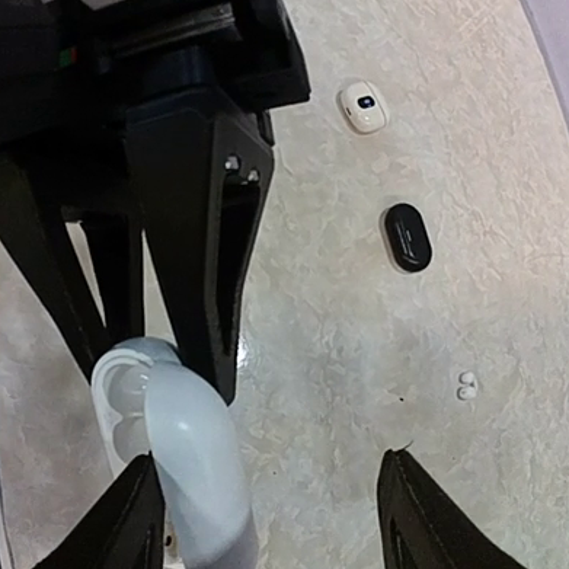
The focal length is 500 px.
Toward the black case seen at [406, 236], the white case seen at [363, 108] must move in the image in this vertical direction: down.
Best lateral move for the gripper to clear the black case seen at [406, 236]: left.
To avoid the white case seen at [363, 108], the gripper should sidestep left.
